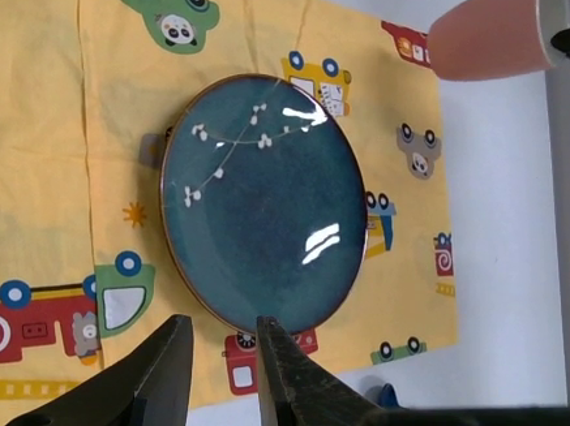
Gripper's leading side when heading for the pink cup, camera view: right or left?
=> right
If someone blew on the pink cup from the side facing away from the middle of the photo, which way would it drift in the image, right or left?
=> left
